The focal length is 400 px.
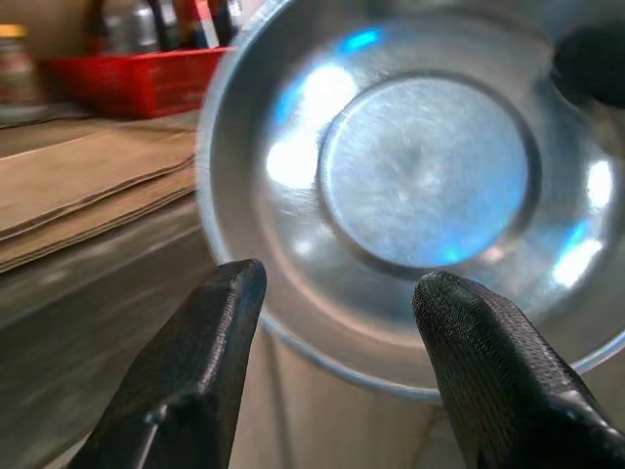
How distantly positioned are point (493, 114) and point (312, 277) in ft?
0.330

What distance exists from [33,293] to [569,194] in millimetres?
235

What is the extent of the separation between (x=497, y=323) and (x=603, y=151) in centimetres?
12.3

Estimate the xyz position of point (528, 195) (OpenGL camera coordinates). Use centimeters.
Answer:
(8.7, 1.6, -16.0)

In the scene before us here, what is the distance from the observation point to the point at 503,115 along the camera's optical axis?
0.162 meters

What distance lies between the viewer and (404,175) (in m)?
0.167

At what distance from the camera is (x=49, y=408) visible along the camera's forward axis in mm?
184

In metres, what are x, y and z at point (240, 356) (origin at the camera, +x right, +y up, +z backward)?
(-0.014, -0.023, -0.076)

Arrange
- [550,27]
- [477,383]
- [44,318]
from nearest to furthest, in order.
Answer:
[477,383] → [550,27] → [44,318]

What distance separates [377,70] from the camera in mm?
171

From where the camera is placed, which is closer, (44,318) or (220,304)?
(220,304)

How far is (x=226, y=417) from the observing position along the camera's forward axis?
6.6cm

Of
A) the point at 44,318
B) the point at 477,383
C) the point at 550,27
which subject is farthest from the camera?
the point at 44,318

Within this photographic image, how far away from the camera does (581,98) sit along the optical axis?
0.149 meters

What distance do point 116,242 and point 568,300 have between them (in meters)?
0.213

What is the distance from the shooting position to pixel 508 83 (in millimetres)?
161

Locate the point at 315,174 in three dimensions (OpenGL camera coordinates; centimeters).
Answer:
(0.1, 2.7, -17.5)

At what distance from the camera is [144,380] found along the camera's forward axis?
61 mm

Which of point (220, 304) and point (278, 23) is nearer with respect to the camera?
point (220, 304)

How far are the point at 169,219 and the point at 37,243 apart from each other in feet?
0.216

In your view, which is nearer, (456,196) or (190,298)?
(190,298)

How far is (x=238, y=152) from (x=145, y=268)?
0.083 m

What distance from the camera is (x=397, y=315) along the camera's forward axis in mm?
159
